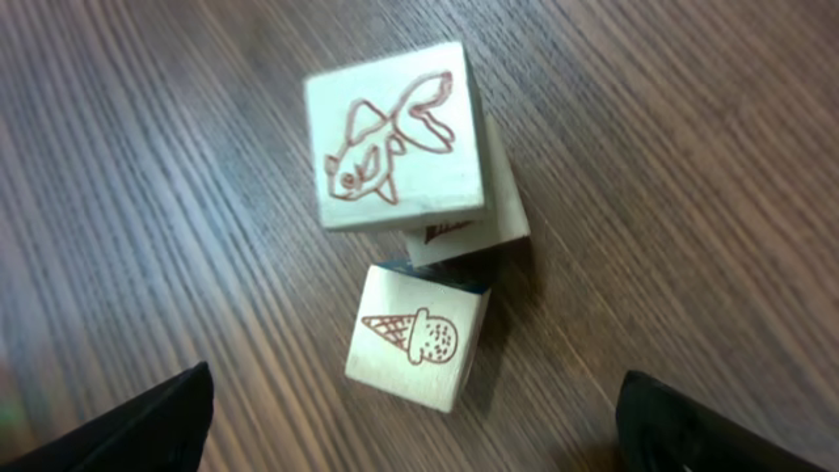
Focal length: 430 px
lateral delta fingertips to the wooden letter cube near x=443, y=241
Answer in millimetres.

7 mm right.

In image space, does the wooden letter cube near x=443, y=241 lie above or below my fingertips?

Above.

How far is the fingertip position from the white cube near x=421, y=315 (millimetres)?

18 mm.

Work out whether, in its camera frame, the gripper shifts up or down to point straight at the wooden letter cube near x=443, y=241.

Up.

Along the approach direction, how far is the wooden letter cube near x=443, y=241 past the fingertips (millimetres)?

20 mm.

